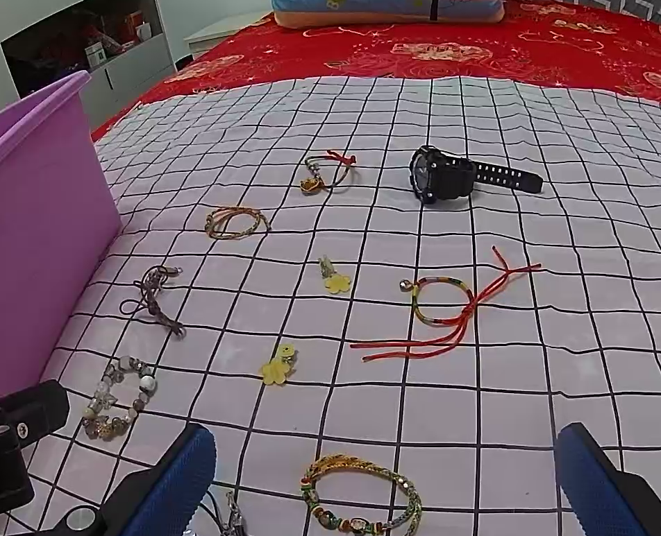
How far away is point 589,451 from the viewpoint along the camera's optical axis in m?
0.081

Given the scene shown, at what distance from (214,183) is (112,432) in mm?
303

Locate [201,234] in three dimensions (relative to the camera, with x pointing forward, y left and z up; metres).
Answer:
(0.415, 0.130, 0.036)

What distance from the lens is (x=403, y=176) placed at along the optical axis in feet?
1.463

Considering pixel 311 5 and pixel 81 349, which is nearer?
pixel 81 349

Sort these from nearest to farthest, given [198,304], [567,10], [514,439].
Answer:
[514,439], [198,304], [567,10]

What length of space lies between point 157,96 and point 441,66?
1.978 ft

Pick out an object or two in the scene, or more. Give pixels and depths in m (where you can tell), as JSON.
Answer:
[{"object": "red sheet", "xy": [627, 49], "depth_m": 0.882}, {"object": "black watch", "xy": [453, 175], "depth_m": 0.378}, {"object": "gold woven bracelet", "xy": [363, 500]}, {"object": "red-string bracelet", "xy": [446, 306]}]

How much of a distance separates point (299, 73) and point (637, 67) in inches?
31.24

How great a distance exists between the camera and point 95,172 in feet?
1.316

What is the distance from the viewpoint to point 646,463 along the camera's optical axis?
0.610 ft

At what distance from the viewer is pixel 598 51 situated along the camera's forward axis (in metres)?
0.840

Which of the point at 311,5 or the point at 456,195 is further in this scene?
the point at 311,5

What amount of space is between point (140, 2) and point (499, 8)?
6.644 feet

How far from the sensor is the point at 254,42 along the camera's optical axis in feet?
3.655

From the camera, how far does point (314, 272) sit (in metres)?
0.356

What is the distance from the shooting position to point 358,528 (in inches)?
7.80

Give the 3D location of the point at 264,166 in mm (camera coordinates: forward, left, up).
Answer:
(492, 80, 121)
